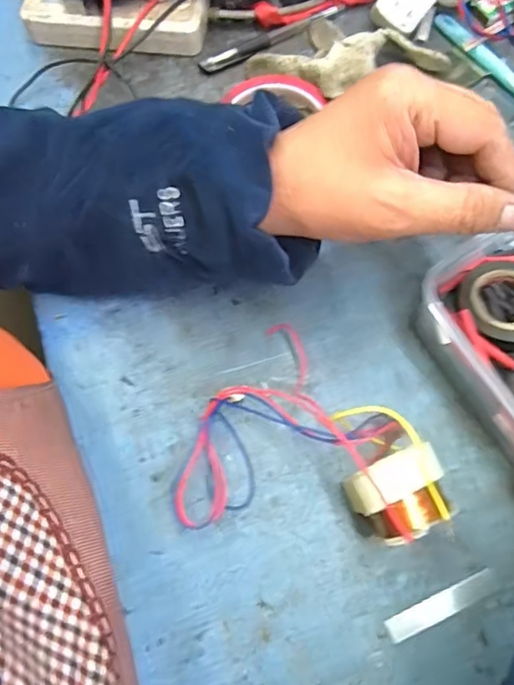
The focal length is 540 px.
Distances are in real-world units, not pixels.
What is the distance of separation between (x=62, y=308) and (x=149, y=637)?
0.659 feet

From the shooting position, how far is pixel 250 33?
0.44 m

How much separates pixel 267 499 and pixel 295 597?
0.05 meters

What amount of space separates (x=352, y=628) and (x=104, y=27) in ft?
1.49

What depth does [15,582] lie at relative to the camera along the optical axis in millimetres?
216

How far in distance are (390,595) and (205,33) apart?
0.42 metres

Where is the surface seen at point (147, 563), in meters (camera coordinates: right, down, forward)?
(-0.061, 0.120, 0.329)

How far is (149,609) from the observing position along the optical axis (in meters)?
0.32

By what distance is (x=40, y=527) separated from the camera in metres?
0.24

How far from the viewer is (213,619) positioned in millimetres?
322

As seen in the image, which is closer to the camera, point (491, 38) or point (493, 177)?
point (493, 177)

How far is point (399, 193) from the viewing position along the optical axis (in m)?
0.23

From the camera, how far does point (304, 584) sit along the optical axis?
1.069 feet

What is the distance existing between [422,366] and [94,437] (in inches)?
8.31

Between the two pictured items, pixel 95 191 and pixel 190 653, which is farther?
pixel 190 653

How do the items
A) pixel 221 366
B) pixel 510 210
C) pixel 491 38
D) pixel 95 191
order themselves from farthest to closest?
pixel 491 38 > pixel 221 366 > pixel 95 191 > pixel 510 210

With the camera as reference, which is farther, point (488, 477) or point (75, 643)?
point (488, 477)

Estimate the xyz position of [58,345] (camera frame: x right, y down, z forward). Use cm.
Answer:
(-13.1, 0.0, 36.6)

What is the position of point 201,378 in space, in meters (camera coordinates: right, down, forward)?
(-0.035, 0.021, 0.358)

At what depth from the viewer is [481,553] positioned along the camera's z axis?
327 mm

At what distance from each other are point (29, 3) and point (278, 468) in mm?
412

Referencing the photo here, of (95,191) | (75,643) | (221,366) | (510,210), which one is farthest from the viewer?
(221,366)

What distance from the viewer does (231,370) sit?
1.179ft
